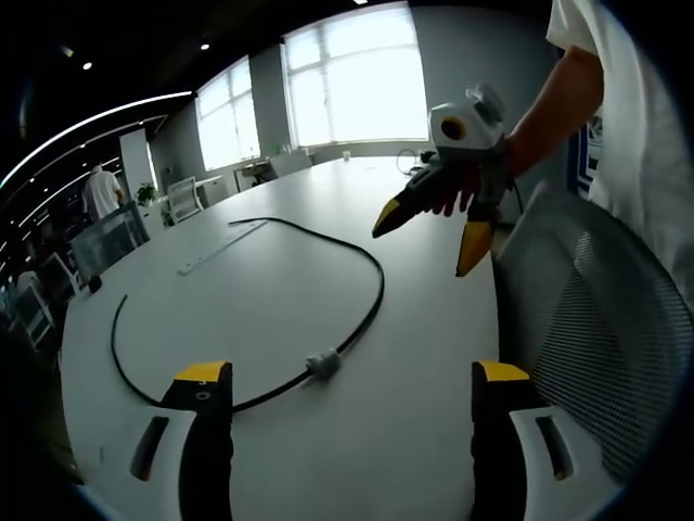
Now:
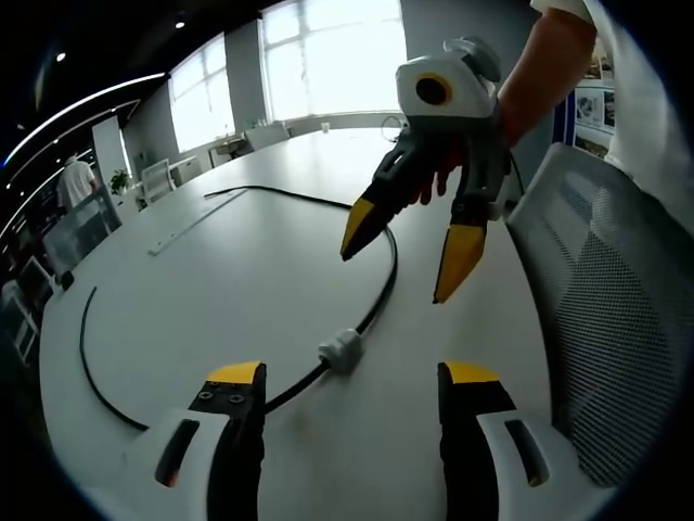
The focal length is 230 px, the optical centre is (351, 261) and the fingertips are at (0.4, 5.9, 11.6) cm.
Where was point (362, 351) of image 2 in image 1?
[339, 365]
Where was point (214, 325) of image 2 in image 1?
[234, 338]
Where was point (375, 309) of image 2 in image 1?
[357, 332]
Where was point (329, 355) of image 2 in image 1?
[312, 365]
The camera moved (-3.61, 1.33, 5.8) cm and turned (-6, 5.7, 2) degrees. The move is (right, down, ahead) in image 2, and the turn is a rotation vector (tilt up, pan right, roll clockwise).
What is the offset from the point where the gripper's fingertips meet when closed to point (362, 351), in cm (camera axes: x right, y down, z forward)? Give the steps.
In image 1: (339, 365)
Lens distortion: small
With the camera's turn undone = (339, 365) rotated by (6, -5.7, -2) degrees = (320, 339)
Shift in x = 320 − 362 = -42 px
Pixels from centre = 320 − 351 = -31 px
Depth = (focal length × move right − pixels from centre × move ahead) ÷ shift = (230 × (-3.61) − (-31) × 5.8) ÷ (-42) = (-830.3 − (-179.8)) ÷ (-42) = -650.5 ÷ (-42) = 15.5 cm
Right of the camera ≈ 0.8 cm
Down from the camera ≈ 6.4 cm
Offset = (right, down, depth) − fingertips = (0.8, 6.4, 15.5) − (0.4, 5.9, 11.6) = (0.4, 0.5, 3.9) cm
Between the fingers? no
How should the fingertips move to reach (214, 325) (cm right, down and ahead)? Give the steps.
In image 1: (234, 338)
Lens distortion: too large to triangulate
Estimated depth ≈ 19.0 cm
Right of the camera ≈ -13.5 cm
Down from the camera ≈ 6.2 cm
Offset = (right, down, depth) − fingertips = (-13.5, 6.2, 19.0) − (0.4, 5.9, 11.6) = (-13.9, 0.3, 7.4) cm
Between the fingers? no
